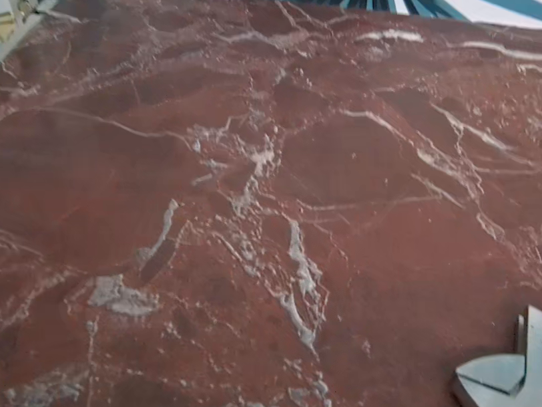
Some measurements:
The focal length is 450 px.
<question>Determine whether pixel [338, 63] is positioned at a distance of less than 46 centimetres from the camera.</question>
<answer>yes</answer>
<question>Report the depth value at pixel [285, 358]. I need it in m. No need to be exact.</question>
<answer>roughly 0.19 metres</answer>
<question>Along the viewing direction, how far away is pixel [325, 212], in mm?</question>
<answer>roughly 242 millimetres</answer>
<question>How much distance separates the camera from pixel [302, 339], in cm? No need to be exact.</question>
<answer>roughly 20 centimetres</answer>
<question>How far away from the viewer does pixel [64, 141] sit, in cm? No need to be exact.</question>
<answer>roughly 27 centimetres</answer>
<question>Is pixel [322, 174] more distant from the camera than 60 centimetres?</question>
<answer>no</answer>
